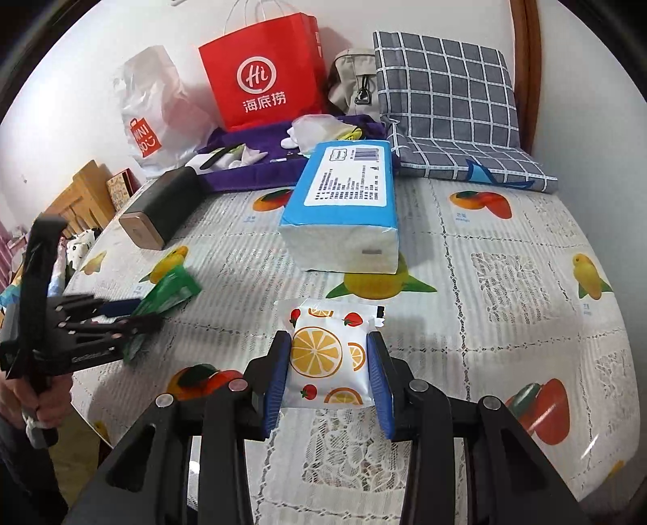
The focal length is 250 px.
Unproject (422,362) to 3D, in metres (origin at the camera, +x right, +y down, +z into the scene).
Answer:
(0.064, 0.060, 0.155)

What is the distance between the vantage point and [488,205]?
248 millimetres

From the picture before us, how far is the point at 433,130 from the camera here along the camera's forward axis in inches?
13.68

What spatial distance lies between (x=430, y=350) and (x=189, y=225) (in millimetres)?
335

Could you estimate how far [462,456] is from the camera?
0.346ft

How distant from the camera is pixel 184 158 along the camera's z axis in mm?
459

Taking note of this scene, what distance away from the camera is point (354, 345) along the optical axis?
119mm

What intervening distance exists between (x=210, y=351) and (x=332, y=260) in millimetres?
128

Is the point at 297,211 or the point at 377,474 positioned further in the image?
the point at 297,211

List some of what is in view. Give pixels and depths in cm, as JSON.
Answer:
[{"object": "red paper bag", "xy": [263, 69], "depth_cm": 35.0}, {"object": "small white packet", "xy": [328, 355], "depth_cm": 11.4}, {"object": "green packet", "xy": [170, 291], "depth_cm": 21.6}, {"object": "grey checked cushion", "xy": [449, 101], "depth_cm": 31.3}, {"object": "white plastic bag", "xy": [158, 109], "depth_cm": 33.9}, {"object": "purple cloth", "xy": [251, 174], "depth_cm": 31.8}]

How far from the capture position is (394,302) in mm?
189

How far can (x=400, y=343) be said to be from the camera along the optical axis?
0.17 m

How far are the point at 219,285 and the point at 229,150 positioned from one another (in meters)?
0.30

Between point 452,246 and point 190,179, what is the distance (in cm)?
35.9

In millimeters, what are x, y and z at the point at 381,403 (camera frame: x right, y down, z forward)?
(18, 44, 76)

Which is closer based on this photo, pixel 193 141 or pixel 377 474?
pixel 377 474

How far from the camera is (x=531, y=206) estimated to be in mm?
242

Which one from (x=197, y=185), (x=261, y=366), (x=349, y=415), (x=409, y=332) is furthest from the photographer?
(x=197, y=185)
